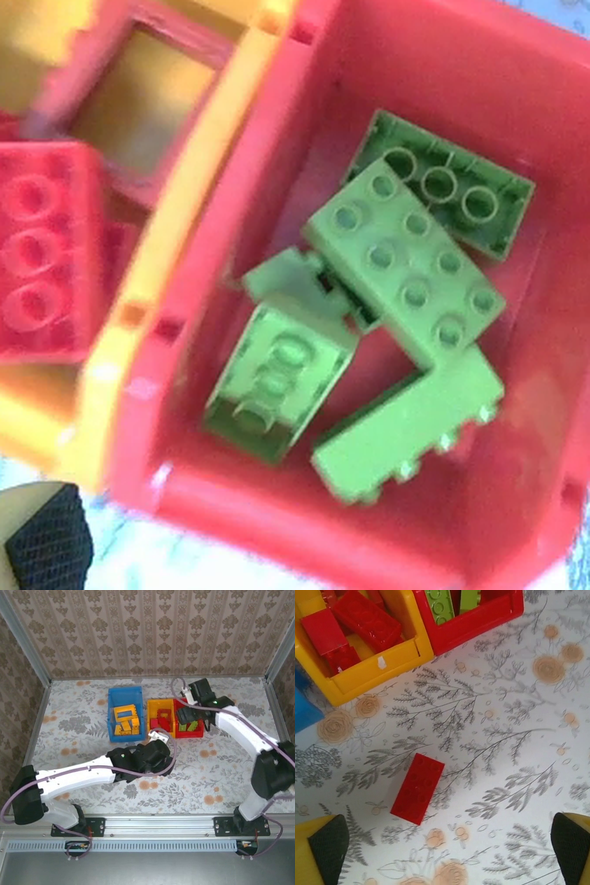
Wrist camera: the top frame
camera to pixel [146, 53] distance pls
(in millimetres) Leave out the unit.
262
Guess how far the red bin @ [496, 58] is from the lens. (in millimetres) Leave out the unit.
201
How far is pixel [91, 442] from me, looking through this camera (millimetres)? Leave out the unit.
197
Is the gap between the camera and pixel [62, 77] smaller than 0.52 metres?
yep
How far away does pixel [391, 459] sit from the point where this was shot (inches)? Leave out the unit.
8.5
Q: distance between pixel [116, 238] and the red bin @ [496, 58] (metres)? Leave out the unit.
0.133
